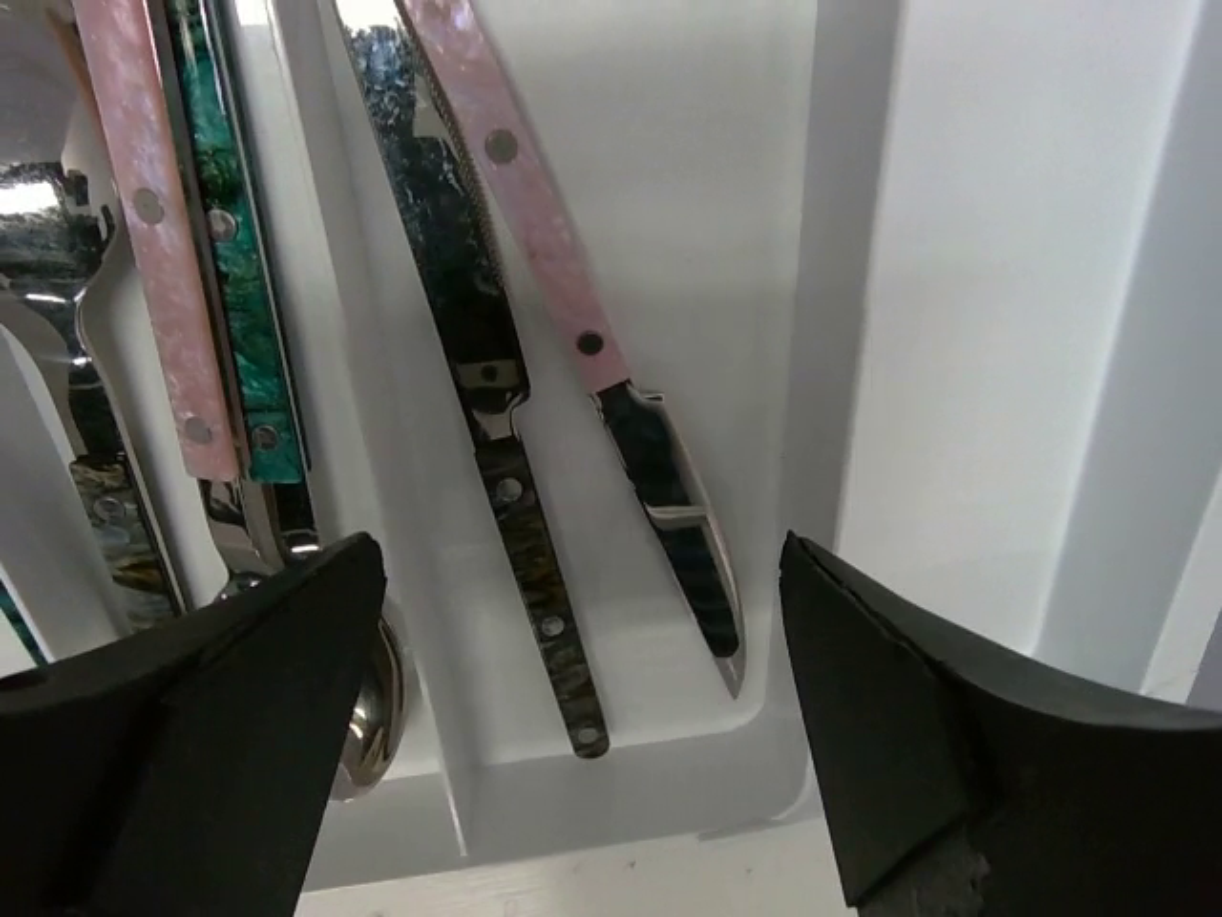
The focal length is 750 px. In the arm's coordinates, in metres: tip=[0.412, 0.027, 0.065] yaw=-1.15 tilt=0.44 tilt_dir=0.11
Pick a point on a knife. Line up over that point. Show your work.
Knife: pixel (426, 161)
Spot straight below the gripper: (560, 447)
Gap right in the image: about -0.026 m
Gap up in the image: about 0.070 m
Image right, in the arm's axes = (cos(yaw), sin(yaw)) = (cos(-1.15), sin(-1.15)) = (0.408, -0.913)
Image up, in the arm's axes = (-sin(yaw), cos(yaw)) = (0.913, 0.408)
Move = gap right * image right + gap up * image up = -0.026 * (0.408, -0.913) + 0.070 * (0.913, 0.408) = (0.053, 0.052) m
Goal = tip + move = (0.412, 0.027) + (0.053, 0.052) = (0.465, 0.079) m
Distance to move = sqrt(0.053^2 + 0.052^2) = 0.074 m
Lined up to begin with (within 0.02 m)? 0.074 >= 0.02, so no
